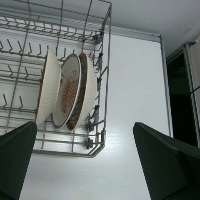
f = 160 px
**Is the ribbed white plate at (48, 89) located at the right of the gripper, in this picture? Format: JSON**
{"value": false}

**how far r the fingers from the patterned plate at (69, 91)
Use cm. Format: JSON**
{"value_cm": 26.0}

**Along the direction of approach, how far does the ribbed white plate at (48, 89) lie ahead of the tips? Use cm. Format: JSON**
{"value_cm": 15.5}

